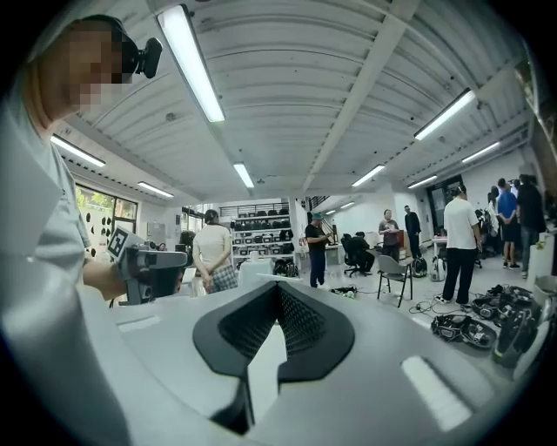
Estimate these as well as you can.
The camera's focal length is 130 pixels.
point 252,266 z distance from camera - 9.0 feet
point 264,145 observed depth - 7.6 feet
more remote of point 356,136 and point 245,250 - point 245,250
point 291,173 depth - 11.8 feet
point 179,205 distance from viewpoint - 15.2 feet
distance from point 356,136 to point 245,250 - 14.1 feet
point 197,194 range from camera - 14.3 feet
